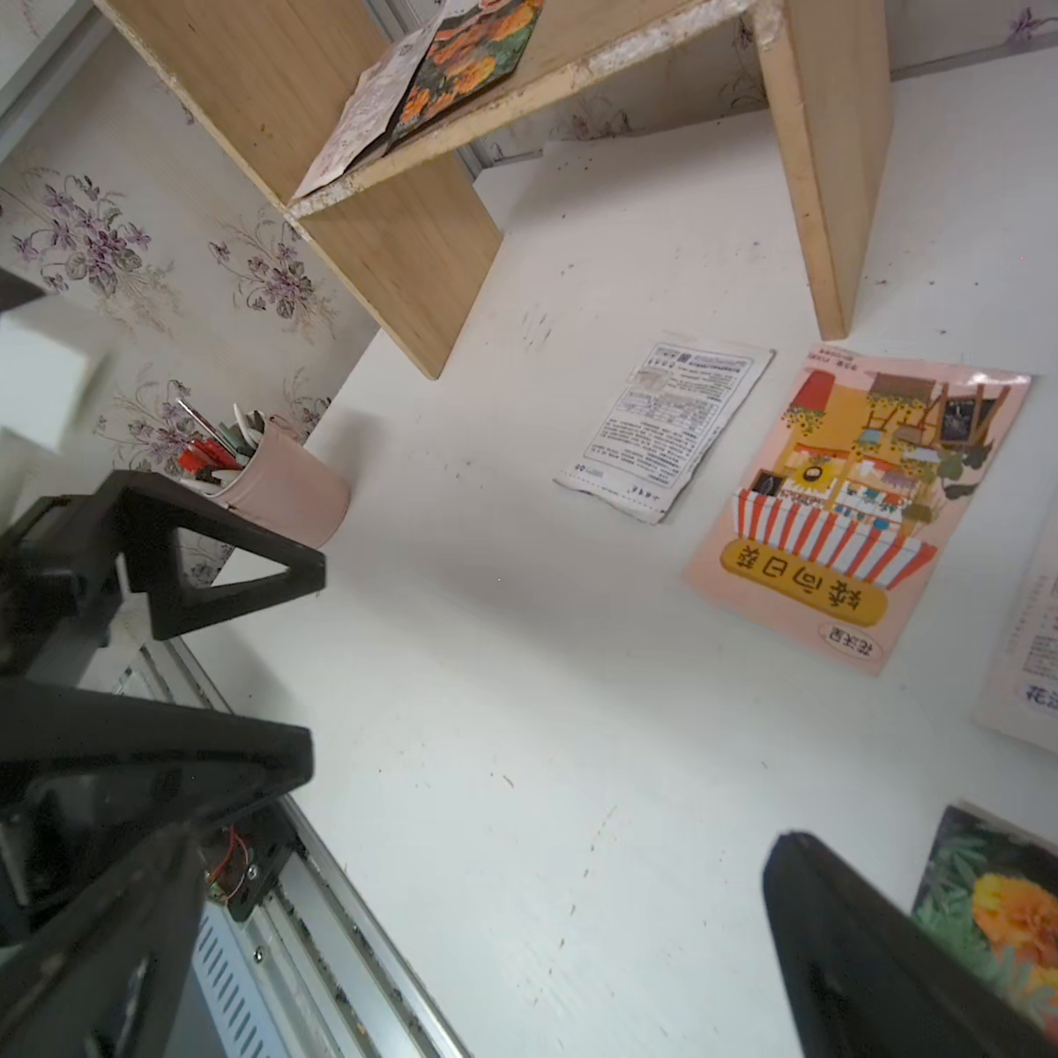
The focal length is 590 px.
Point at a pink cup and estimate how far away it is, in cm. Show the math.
Pixel: (285, 494)
Endpoints: (247, 464), (335, 530)
Apparent span = sqrt((335 - 247)^2 + (530 - 464)^2) = 110 px
Physical span ≈ 10.9 cm
Distance = focal length * physical span / apparent span = 590 * 10.9 / 110 = 58.5 cm
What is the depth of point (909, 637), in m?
0.294
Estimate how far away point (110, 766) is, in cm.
14.8
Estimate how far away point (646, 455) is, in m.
0.433
